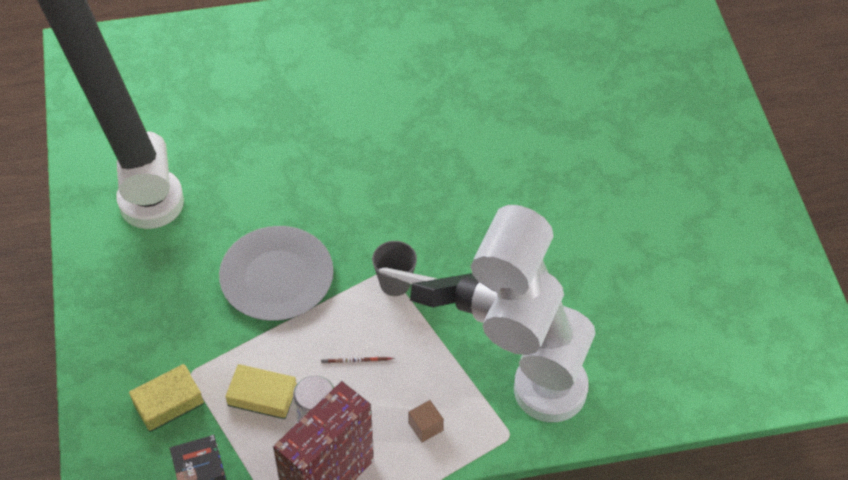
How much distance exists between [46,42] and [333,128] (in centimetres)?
62.1

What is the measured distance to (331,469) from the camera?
6.816 ft

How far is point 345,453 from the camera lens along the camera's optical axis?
2.086m

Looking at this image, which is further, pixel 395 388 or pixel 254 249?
pixel 254 249

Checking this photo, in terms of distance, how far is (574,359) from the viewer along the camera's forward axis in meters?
2.131

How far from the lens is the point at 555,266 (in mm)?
2434

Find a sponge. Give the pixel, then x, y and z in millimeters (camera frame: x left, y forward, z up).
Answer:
(261,391), at (266, 2246, -248)

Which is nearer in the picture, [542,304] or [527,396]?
[542,304]

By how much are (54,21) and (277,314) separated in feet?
2.033

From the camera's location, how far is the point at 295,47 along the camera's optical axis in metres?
2.736

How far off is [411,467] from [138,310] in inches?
22.02

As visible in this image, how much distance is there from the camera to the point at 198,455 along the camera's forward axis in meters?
2.077

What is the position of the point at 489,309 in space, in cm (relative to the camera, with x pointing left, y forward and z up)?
(-9.8, 204.8, -10.4)

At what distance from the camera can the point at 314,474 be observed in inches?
80.05

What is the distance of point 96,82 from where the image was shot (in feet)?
7.156

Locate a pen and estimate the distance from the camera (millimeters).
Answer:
(356, 359), 2310 millimeters

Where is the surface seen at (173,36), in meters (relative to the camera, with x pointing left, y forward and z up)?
(0.502, 2.751, 0.408)

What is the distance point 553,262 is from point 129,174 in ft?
2.482

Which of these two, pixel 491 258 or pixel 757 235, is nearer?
pixel 491 258
